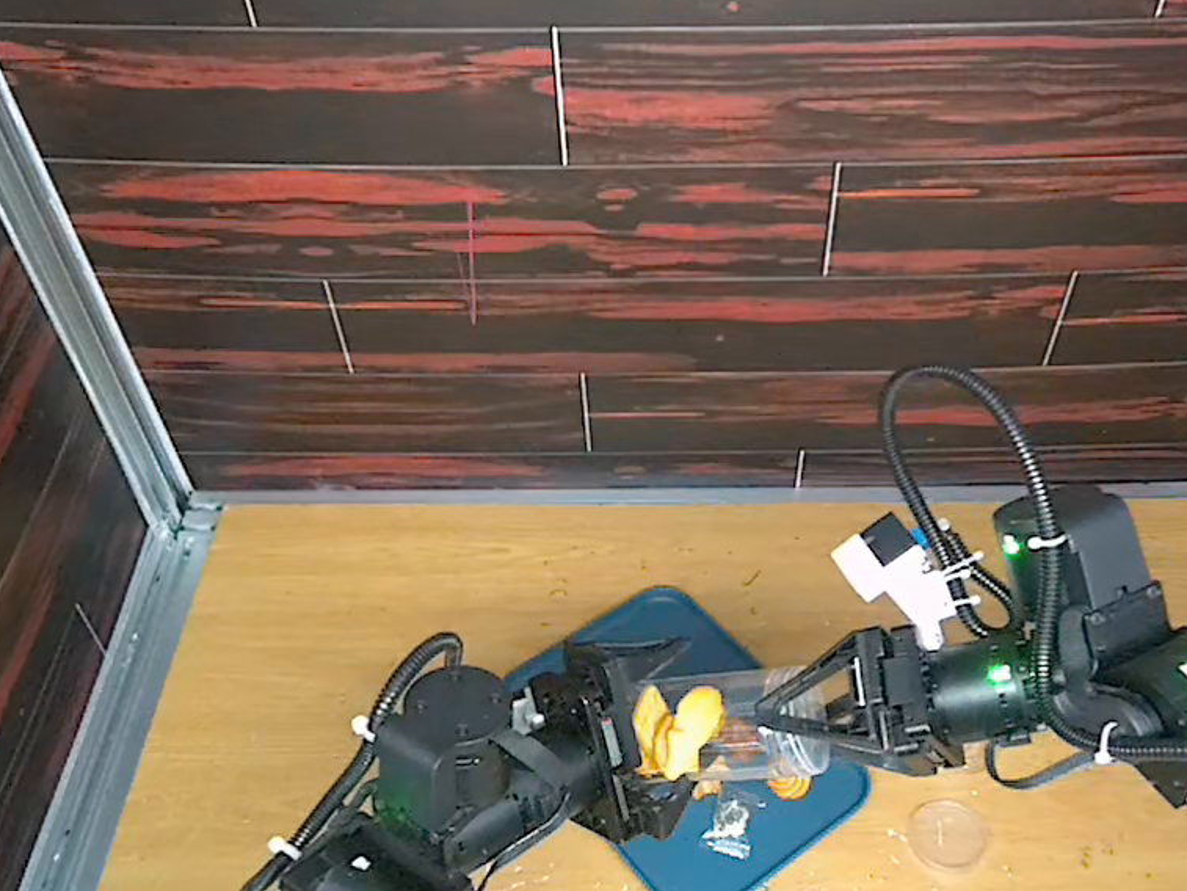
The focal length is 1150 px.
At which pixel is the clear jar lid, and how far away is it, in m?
(947, 833), 0.973 m
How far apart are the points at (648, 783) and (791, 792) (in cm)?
28.1
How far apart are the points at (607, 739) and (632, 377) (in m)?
0.551
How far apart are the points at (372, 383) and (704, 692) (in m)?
0.586
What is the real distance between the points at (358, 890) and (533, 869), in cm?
38.4
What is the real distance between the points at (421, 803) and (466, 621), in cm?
56.3
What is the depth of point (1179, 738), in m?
0.524
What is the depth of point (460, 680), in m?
0.606
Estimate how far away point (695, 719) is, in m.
0.718
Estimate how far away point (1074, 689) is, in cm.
57.4
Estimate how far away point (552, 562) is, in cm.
117.2
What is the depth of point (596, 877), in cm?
95.3
